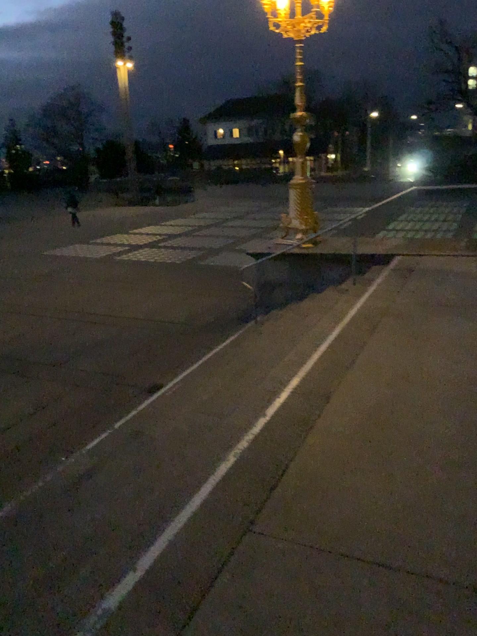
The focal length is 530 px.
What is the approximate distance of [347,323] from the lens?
4758mm

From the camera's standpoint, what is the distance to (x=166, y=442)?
3586mm

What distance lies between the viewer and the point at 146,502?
2730 millimetres

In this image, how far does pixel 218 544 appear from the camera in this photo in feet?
7.06

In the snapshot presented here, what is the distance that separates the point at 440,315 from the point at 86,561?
3.54 metres

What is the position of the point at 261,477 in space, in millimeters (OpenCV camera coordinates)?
(114, 809, 2580)

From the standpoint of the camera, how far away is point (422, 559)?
6.58 ft

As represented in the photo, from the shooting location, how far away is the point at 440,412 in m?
3.06

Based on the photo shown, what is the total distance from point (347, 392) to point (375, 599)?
1.65m

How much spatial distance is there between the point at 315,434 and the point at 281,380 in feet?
3.06

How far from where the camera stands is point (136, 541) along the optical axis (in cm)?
231

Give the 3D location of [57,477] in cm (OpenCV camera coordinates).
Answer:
(-138, 127, 406)

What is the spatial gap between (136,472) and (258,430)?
85 centimetres

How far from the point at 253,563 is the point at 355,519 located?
0.49 metres

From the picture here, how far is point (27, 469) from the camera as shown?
4.70m

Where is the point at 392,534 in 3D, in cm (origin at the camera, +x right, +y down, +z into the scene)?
(63, 90, 214)

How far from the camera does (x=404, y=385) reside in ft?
11.3
